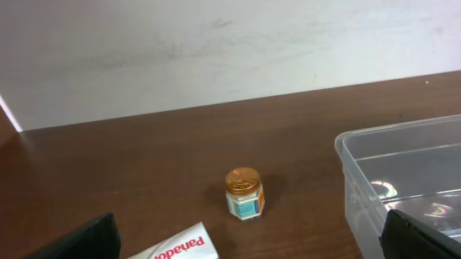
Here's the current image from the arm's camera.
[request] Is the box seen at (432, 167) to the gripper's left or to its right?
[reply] Right.
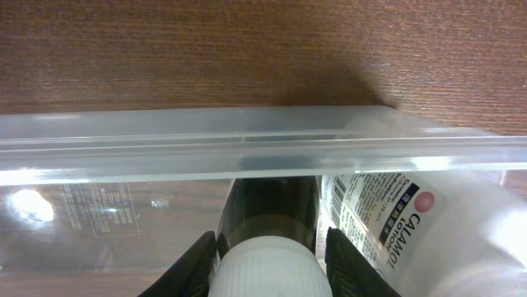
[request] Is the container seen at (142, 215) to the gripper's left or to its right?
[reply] Left.
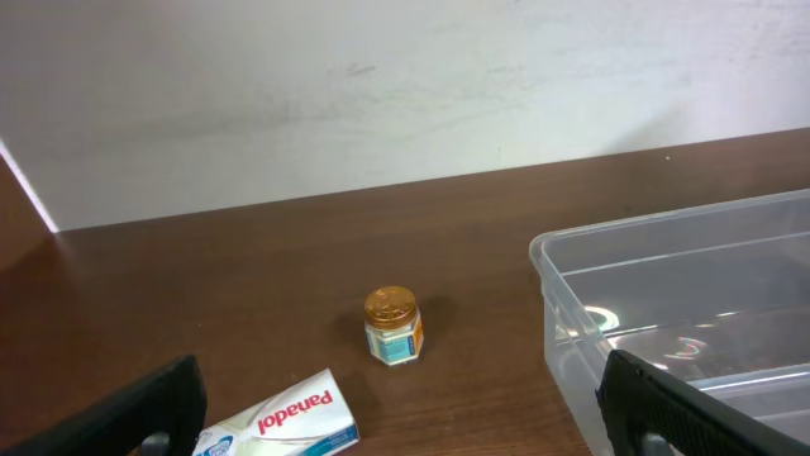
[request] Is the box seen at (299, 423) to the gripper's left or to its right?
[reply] Left.
